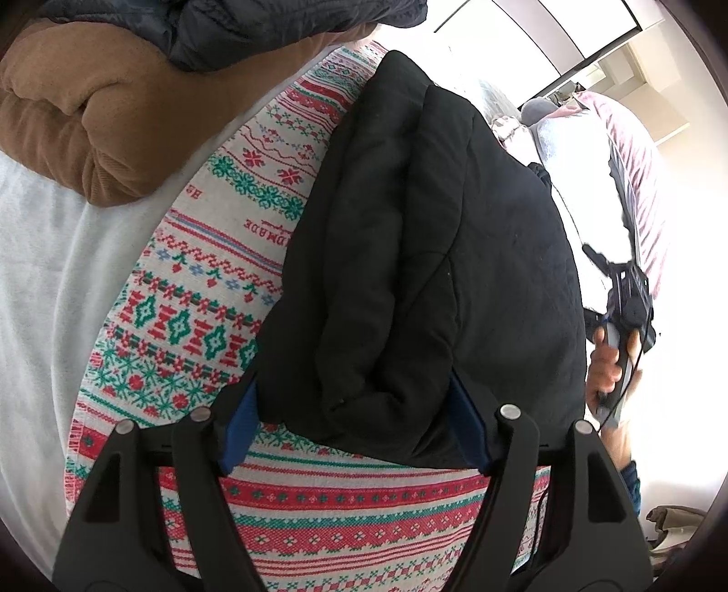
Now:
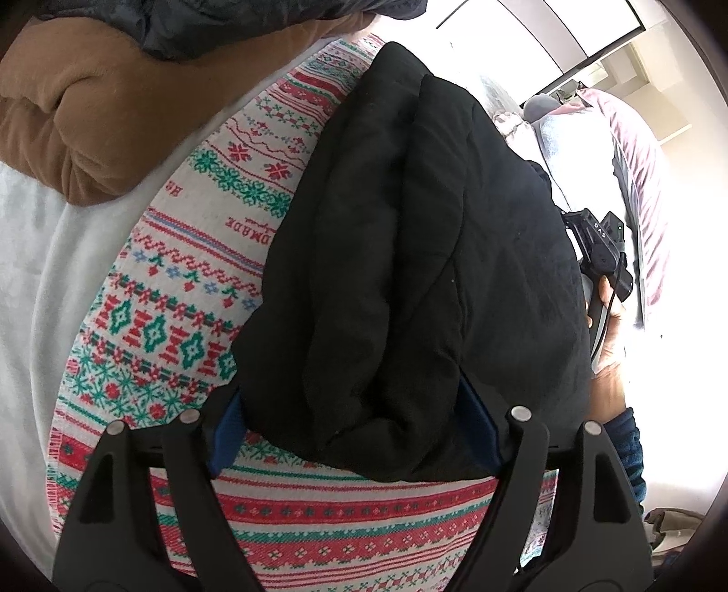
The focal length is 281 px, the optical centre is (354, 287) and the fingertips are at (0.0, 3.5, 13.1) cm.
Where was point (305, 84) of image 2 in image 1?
[312, 93]
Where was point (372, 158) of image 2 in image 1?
[379, 165]
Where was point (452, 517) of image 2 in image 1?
[458, 506]
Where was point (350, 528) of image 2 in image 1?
[361, 514]
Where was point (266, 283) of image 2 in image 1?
[286, 280]
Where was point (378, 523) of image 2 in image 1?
[388, 509]
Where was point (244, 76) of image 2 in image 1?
[256, 86]
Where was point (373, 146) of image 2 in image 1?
[379, 155]
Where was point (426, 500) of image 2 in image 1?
[432, 488]
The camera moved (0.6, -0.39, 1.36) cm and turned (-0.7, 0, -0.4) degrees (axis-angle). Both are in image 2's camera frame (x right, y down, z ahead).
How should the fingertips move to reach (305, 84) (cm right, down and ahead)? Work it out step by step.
Same point in image 1: (312, 93)
Lens distortion: too large to triangulate
Depth ≈ 21.4 cm
Right of the camera ≈ -4.6 cm
Down from the camera ≈ -19.3 cm
From the fingertips = (right, down, depth) - fingertips = (-4.6, -19.3, 21.4) - (0.0, 3.5, 13.1) = (-4.6, -22.8, 8.3) cm
Would closing now pinch that exact spot? no
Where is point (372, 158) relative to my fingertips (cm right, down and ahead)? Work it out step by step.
Same point in image 1: (379, 165)
Lens distortion: small
With the camera's turn undone = (379, 165) rotated by (0.7, 0, 0.4) degrees = (380, 161)
Shift in x = 380 - 372 = 8 px, too small to triangulate
Depth ≈ 12.5 cm
Right of the camera ≈ 0.9 cm
Down from the camera ≈ -6.2 cm
From the fingertips = (right, down, depth) - fingertips = (0.9, -6.2, 12.5) - (0.0, 3.5, 13.1) = (0.9, -9.7, -0.6) cm
Would closing now pinch that exact spot? no
